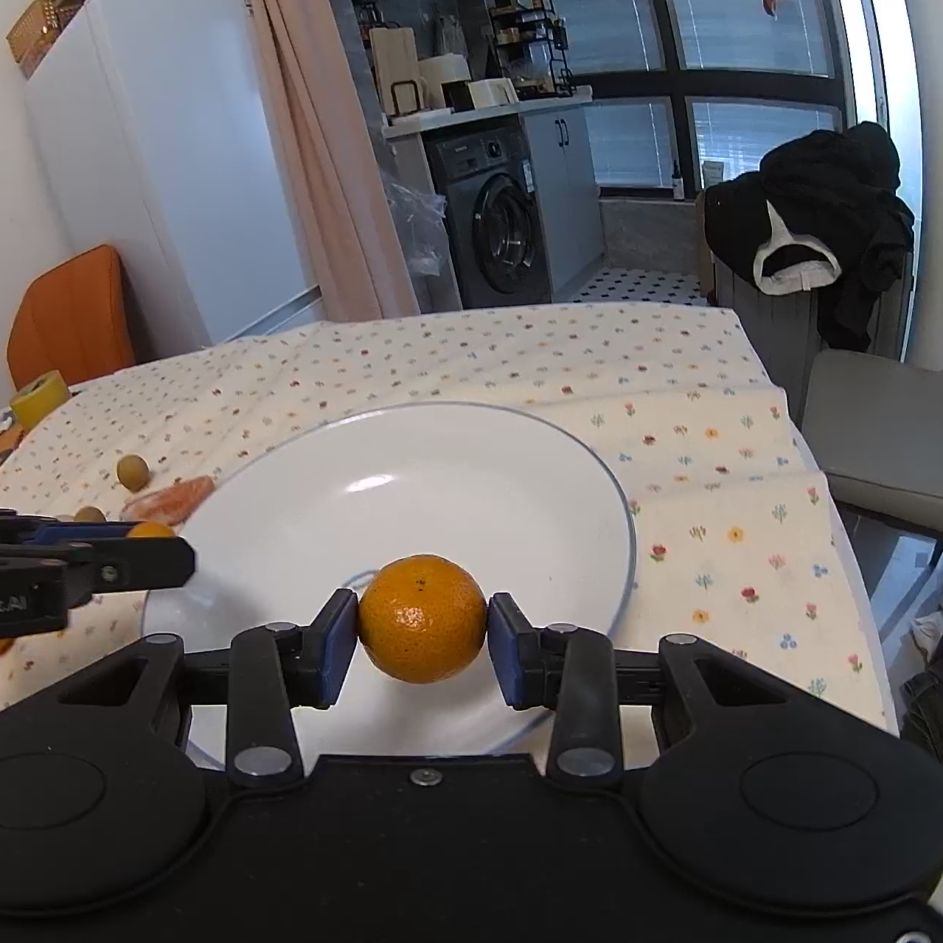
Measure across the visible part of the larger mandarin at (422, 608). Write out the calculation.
True size: about 3.3 cm
Endpoints: (422, 554), (422, 683)
Size in pixels = 683 - 554 = 129 px
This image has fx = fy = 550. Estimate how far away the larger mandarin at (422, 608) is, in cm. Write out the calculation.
Depth = focal length * true size / size in pixels = 550 * 3.3 / 129 = 14.1 cm
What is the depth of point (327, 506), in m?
0.279
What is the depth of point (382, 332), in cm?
49.1
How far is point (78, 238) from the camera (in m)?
1.095
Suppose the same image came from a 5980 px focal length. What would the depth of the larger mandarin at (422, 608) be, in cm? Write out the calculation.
Depth = focal length * true size / size in pixels = 5980 * 3.3 / 129 = 153.0 cm
